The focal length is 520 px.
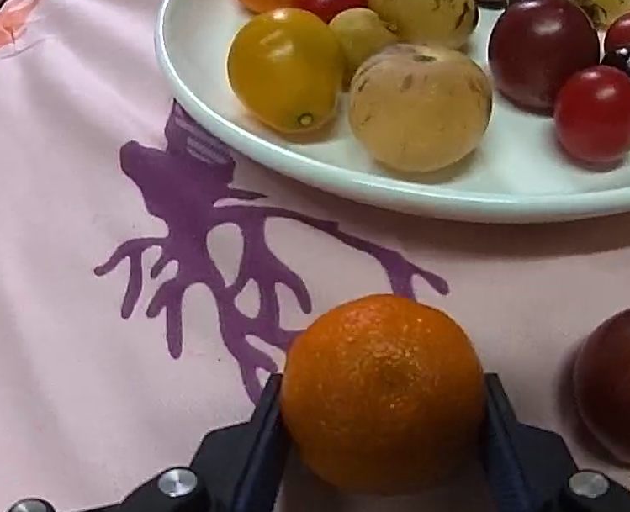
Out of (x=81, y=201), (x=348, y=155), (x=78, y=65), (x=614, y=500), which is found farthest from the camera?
(x=78, y=65)

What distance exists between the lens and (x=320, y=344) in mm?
105

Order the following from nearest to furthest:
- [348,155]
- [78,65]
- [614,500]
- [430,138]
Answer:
[614,500], [430,138], [348,155], [78,65]

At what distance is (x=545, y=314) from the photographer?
0.424 ft

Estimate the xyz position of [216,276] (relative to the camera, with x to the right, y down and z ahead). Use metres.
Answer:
(-0.030, 0.006, 0.154)

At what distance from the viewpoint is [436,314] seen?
0.11 metres

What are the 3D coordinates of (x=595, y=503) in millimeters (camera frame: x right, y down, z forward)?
(43, 40, 66)

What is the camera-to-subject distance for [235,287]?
0.495ft

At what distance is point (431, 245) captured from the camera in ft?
0.47

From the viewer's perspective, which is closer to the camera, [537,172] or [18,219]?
[537,172]

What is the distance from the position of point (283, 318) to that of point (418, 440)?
60mm

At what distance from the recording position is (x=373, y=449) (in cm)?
9.6

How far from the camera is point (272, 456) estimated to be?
0.323ft

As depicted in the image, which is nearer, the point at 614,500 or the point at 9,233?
the point at 614,500

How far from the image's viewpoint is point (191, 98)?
0.15 m

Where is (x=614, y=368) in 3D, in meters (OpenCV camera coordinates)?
(0.065, 0.025, 0.098)

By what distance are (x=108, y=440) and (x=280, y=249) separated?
75 mm

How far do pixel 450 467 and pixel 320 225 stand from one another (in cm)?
8.3

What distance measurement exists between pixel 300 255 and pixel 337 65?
62 millimetres

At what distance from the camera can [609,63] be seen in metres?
0.14

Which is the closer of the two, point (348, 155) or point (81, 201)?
point (348, 155)

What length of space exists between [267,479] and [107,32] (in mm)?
250

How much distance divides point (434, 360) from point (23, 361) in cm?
13.0
